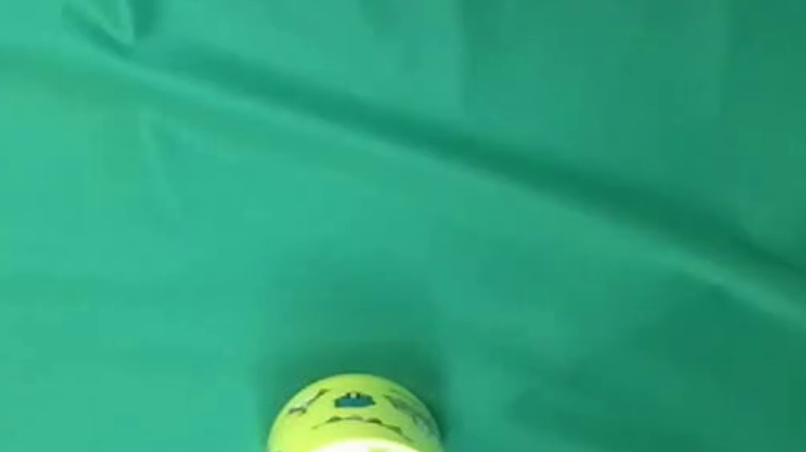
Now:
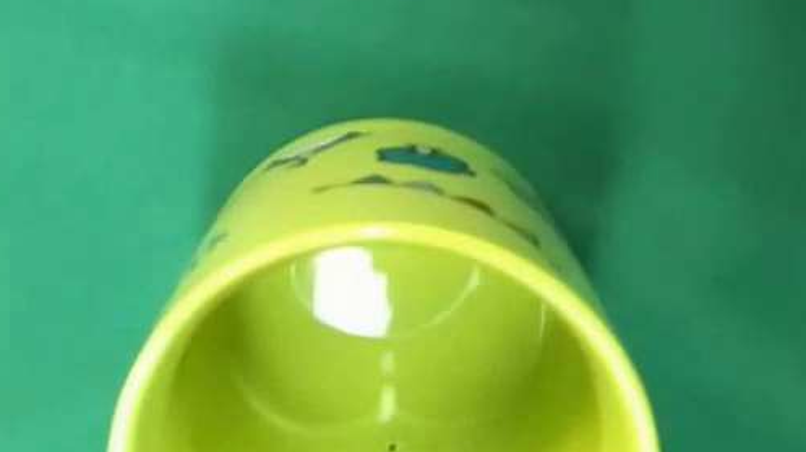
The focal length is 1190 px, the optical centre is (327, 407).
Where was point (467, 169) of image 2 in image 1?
[373, 401]
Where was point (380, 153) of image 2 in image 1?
[336, 402]
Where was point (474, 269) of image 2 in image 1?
[392, 434]
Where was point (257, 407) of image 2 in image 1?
out of view
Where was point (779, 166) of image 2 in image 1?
[516, 359]
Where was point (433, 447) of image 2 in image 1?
out of view
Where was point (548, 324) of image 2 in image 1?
out of view
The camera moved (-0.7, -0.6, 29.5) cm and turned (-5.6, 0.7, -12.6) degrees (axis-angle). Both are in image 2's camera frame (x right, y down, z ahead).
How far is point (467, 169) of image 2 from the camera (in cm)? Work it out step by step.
In image 1: (373, 401)
Lens distortion: small
Without the rotation = (373, 401) rotated by (5.6, -0.7, 12.6) degrees = (372, 294)
Parallax in y = 294 - 169 = 125 px
Pixels from centre = 294 - 407 = -113 px
Depth = (focal length × move down - pixels from centre × move ahead) / parallax = (1190 × (-0.6) - (-113) × 29.5) / 125 = (-714 - (-3333.5)) / 125 = 2619.5 / 125 = 21.0 cm
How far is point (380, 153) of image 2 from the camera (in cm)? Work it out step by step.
In image 1: (336, 402)
Lens distortion: small
Without the rotation = (336, 402) rotated by (5.6, -0.7, 12.6) degrees = (335, 287)
Parallax in y = 287 - 153 = 134 px
Pixels from centre = 287 - 407 = -120 px
Depth = (focal length × move down - pixels from centre × move ahead) / parallax = (1190 × (-0.6) - (-120) × 29.5) / 134 = (-714 - (-3540)) / 134 = 2826 / 134 = 21.1 cm
